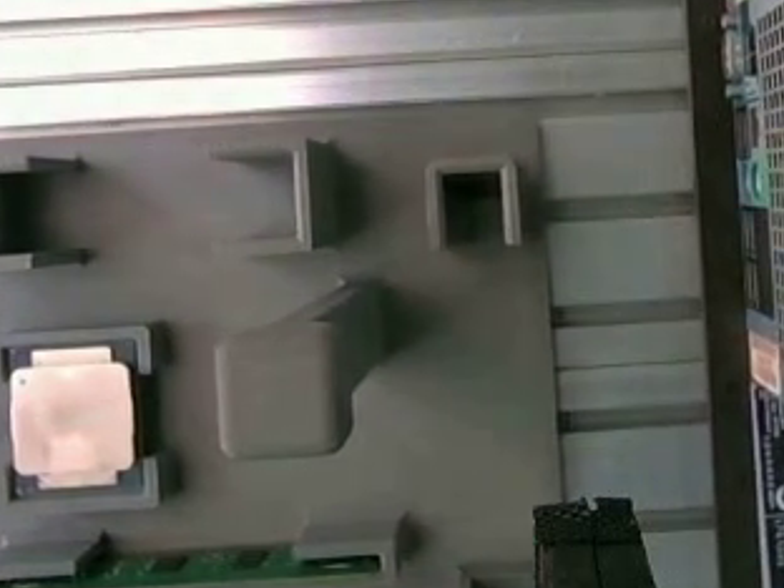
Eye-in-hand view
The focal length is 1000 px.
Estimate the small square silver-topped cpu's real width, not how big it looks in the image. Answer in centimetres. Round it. 4 cm
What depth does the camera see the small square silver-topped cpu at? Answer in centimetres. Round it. 35 cm
